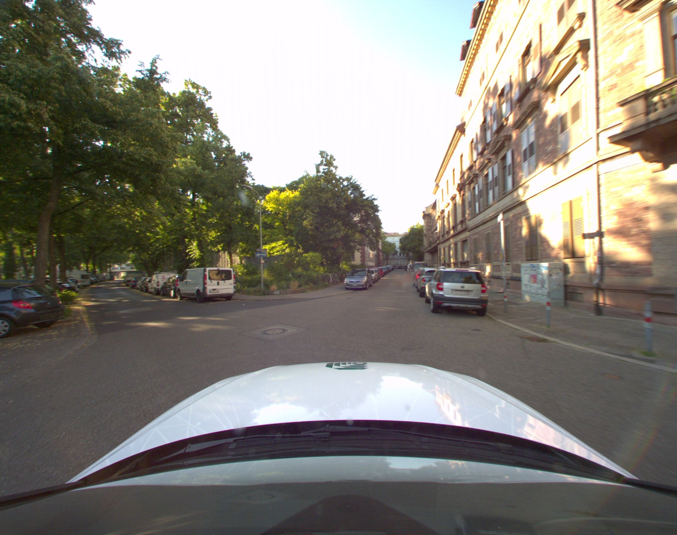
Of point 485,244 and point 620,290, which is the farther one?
point 485,244

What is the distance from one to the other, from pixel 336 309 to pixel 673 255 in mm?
9454

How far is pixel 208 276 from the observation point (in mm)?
14017

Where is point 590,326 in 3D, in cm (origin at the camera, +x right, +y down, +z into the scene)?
(635, 153, 651)

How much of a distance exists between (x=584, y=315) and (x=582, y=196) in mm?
3787

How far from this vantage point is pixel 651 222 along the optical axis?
6.56 meters

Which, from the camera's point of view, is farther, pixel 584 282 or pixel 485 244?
pixel 485 244

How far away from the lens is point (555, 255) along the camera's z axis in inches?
390

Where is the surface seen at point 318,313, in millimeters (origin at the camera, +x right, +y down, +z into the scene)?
(-905, 1718, 9367)

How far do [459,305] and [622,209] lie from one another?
5.11 m

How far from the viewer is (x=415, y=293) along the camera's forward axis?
52.8 feet

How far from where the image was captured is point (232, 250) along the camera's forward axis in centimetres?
2345

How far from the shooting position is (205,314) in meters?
9.91

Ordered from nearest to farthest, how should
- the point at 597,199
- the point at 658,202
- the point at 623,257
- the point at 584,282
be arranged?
the point at 658,202
the point at 623,257
the point at 597,199
the point at 584,282

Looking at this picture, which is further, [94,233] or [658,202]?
[94,233]

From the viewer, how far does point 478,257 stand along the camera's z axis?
19.1 metres

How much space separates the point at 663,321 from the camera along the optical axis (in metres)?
6.35

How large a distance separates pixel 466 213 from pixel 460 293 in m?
16.4

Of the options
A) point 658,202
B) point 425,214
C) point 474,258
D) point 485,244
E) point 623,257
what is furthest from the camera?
point 425,214

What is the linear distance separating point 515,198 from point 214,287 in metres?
16.8

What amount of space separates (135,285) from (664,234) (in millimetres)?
42178

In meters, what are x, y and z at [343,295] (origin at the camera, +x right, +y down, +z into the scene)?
(-0.01, 1.84, 15.82)

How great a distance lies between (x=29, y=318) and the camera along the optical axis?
24.0 feet
